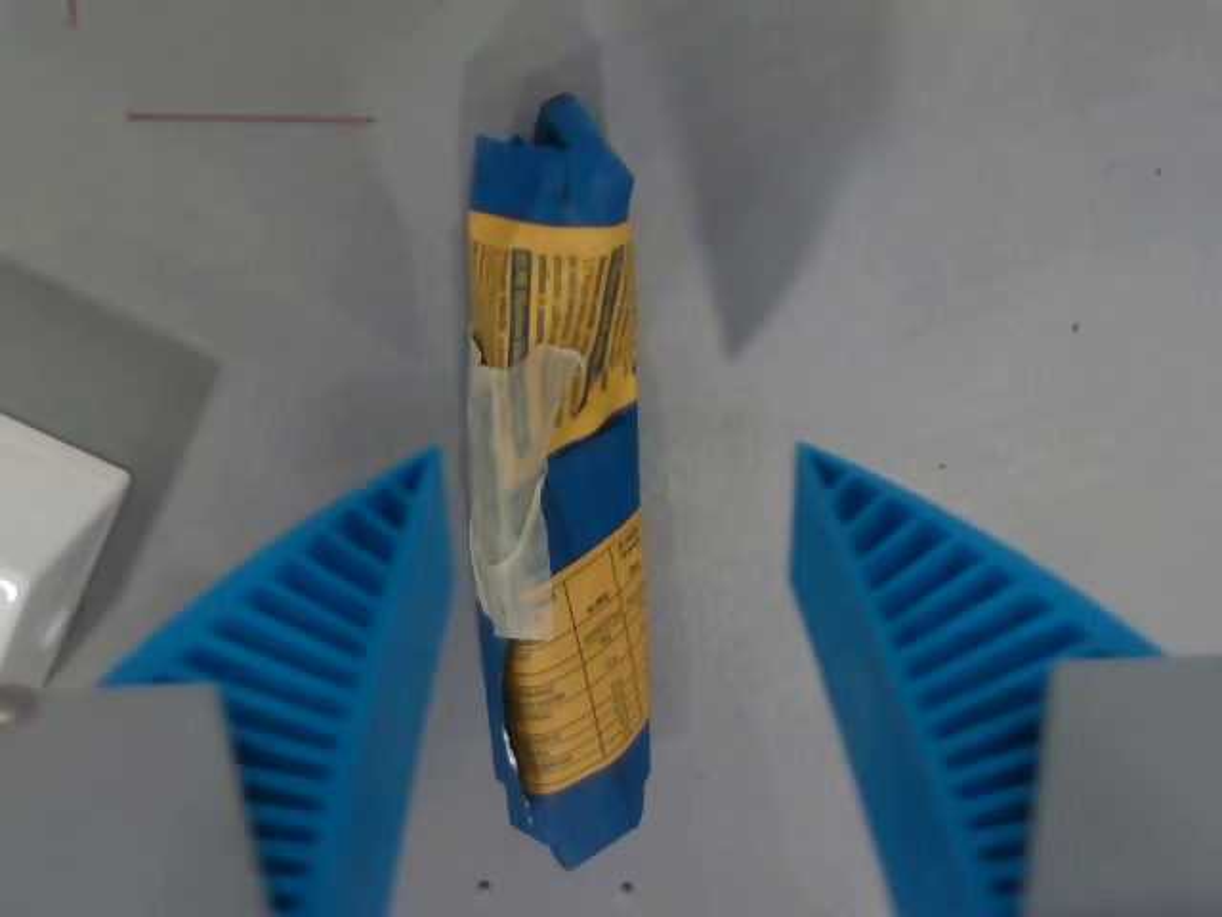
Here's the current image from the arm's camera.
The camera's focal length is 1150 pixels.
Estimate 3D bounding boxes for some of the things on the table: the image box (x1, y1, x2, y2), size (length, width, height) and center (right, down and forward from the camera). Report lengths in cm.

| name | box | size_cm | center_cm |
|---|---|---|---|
| blue and yellow wrapper | [470, 96, 649, 869] | [15.0, 3.2, 3.5] | [-1.0, 1.0, 22.9] |

